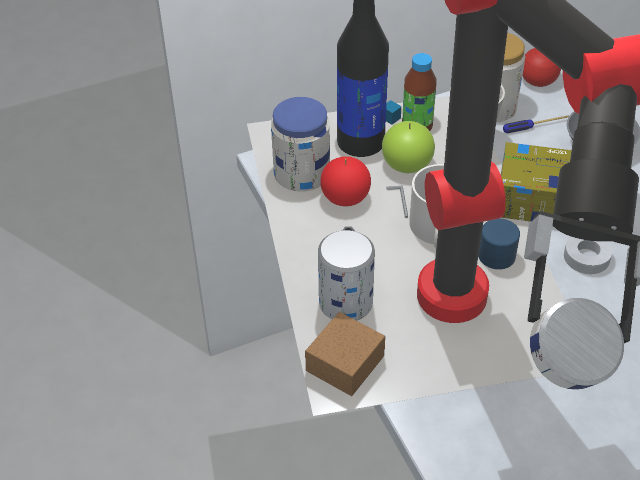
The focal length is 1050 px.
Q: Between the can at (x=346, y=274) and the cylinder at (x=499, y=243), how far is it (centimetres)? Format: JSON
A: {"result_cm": 24}
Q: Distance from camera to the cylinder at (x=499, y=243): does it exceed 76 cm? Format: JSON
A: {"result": true}
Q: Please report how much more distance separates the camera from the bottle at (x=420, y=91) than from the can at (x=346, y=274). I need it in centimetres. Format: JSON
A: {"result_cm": 27}
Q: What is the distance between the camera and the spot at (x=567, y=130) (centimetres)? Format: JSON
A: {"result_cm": 167}
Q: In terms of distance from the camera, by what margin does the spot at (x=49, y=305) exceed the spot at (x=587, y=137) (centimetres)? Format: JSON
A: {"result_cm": 159}
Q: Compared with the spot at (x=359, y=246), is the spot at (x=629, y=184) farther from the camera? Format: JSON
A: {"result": false}
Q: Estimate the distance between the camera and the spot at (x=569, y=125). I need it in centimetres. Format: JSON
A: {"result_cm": 164}
